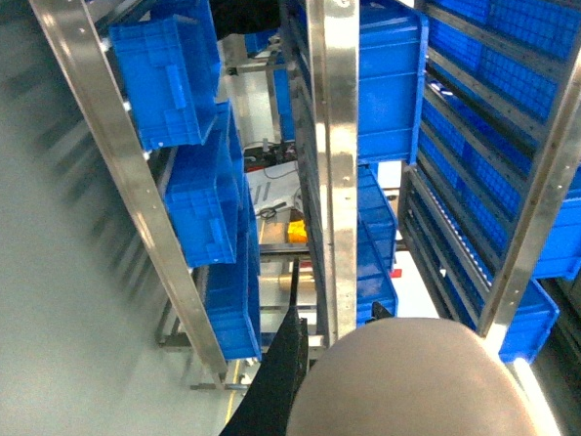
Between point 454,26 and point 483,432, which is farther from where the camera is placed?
point 454,26

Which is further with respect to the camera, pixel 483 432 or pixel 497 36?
pixel 497 36

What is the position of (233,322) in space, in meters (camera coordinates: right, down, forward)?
(-0.222, 0.410, 1.541)

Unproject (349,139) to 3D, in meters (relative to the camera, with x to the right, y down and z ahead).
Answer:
(0.145, -0.194, 0.975)

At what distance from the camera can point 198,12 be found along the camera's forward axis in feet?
4.88

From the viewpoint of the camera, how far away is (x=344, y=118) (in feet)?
3.09

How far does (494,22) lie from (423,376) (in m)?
1.46

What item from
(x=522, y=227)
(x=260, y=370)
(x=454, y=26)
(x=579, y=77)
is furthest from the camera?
(x=454, y=26)

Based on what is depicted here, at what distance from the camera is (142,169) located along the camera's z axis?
1056mm

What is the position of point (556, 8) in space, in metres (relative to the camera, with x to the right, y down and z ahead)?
(0.647, -0.511, 0.959)

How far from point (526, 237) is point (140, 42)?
46.07 inches

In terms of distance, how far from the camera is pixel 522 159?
118.1 cm

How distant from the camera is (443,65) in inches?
61.55

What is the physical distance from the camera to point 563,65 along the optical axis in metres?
0.93

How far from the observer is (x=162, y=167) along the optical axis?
3.996 ft

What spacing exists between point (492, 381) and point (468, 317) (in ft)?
5.84

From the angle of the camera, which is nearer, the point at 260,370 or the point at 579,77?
the point at 260,370

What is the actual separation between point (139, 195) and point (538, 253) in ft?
3.88

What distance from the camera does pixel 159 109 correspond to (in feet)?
3.48

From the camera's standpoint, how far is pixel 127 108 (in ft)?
3.22

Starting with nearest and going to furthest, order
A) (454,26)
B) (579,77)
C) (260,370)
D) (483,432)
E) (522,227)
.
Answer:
1. (483,432)
2. (260,370)
3. (579,77)
4. (522,227)
5. (454,26)

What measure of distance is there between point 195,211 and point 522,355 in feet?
4.52

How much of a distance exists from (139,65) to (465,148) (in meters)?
1.20
